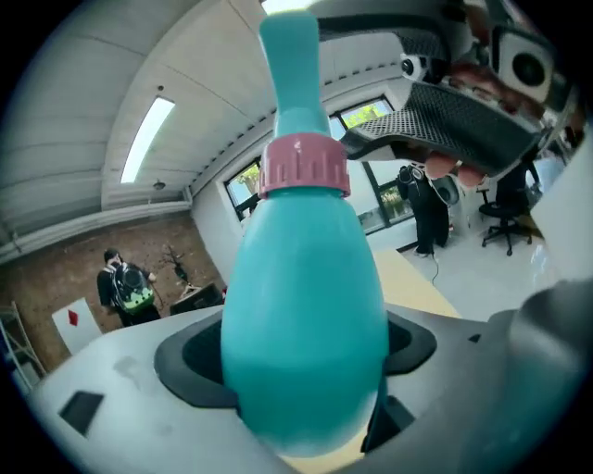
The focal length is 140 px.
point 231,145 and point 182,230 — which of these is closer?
point 231,145

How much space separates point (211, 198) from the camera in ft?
8.78

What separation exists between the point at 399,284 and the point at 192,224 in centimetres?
385.5

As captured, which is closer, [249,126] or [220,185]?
[249,126]

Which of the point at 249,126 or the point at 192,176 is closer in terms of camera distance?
the point at 249,126

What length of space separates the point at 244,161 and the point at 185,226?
1991mm

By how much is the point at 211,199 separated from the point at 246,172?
0.95 metres

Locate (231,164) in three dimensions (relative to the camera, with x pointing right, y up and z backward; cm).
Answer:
(-128.5, 135.2, -231.8)

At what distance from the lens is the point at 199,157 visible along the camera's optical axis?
6.418 ft

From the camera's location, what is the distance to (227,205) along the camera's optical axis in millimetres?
2674

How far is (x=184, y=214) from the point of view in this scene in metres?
2.75

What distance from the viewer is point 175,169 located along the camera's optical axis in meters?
1.84

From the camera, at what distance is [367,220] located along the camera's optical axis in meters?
2.28

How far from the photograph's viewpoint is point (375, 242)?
2.27 metres

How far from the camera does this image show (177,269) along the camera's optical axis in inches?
78.43

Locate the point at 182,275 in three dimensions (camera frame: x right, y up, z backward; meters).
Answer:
(-2.091, -0.708, -2.017)

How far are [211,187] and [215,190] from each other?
134 millimetres
